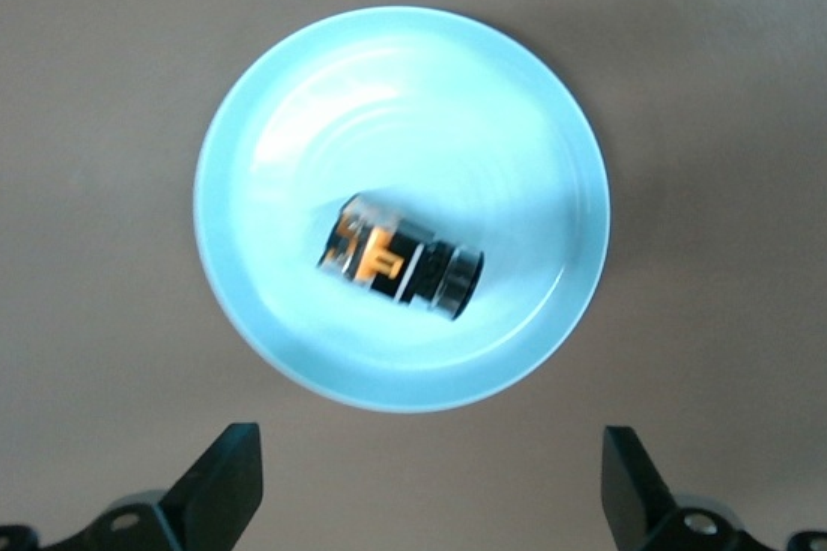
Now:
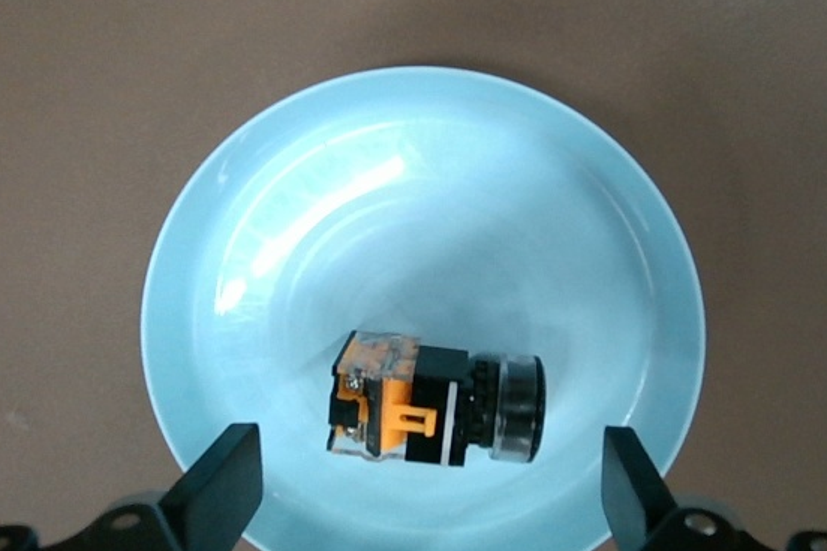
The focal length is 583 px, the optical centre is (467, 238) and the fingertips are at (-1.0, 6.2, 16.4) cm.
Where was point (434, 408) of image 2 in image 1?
[402, 258]
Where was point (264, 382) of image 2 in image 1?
[280, 212]
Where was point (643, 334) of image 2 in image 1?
[561, 261]
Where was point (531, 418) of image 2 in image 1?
[464, 290]
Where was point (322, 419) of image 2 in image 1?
[318, 246]
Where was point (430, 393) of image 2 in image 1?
[403, 246]
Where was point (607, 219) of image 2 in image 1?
[562, 172]
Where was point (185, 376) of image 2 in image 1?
[226, 190]
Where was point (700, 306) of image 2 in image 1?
[604, 252]
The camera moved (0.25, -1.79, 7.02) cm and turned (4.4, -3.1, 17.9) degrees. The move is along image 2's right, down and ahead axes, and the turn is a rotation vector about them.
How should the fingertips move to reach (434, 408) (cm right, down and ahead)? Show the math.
Match in image 1: (402, 258)
Lens distortion: small
Corrected for the turn = (402, 258) rotated by (-4.4, 3.1, -17.9) degrees = (449, 316)
Parallax in y = 316 - 408 = -92 px
Pixels from centre = 316 - 238 = 78 px
Depth = (focal length * move down - pixels from centre * move ahead) / parallax = (583 * (-1.79) - 78 * 7.02) / (-92) = (-1043.57 - 547.56) / (-92) = -1591.13 / (-92) = 17.3 cm
Right of the camera = (x - centre x) * depth / focal length = (434 - 467) * 17.3 / 583 = -1.0 cm
Down from the camera = (y - centre y) * depth / focal length = (408 - 238) * 17.3 / 583 = 5.0 cm
From the fingertips = (right, down, depth) - fingertips = (-1.0, 5.0, 17.3) - (-1.0, 6.2, 16.4) = (0.0, -1.2, 0.9) cm
Is that point where the fingertips would close? maybe
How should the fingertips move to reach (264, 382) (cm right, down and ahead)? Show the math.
Match in image 1: (280, 212)
Lens distortion: small
Corrected for the turn = (280, 212) rotated by (-4.4, 3.1, -17.9) degrees = (321, 309)
Parallax in y = 309 - 382 = -73 px
Pixels from centre = 309 - 238 = 71 px
Depth = (focal length * move down - pixels from centre * move ahead) / parallax = (583 * (-1.79) - 71 * 7.02) / (-73) = (-1043.57 - 498.42) / (-73) = -1541.99 / (-73) = 21.1 cm
Right of the camera = (x - centre x) * depth / focal length = (264 - 467) * 21.1 / 583 = -7.3 cm
Down from the camera = (y - centre y) * depth / focal length = (382 - 238) * 21.1 / 583 = 5.2 cm
From the fingertips = (right, down, depth) - fingertips = (-7.3, 5.2, 21.1) - (-1.0, 6.2, 16.4) = (-6.3, -1.0, 4.7) cm
Is that point where the fingertips would close? no
